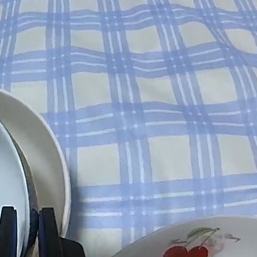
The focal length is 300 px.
**Question:** Is the surface at <180, 181> less than 9 centimeters from the camera? (yes/no)
**Answer:** no

**Question:** From the camera, how far is the surface at <221, 166>, in centimetres? Leave out the unit.
**Answer:** 20.0

**Question:** Report the depth value at the surface at <55, 32>. Answer in centimetres. Leave out the unit.
**Answer:** 25.2

**Question:** Which is the more faraway one, the surface at <107, 235> or the surface at <213, 56>?
**Answer:** surface at <213, 56>

**Question:** What's the depth to the surface at <101, 151>, in centimetres? Leave out the unit.
**Answer:** 20.4

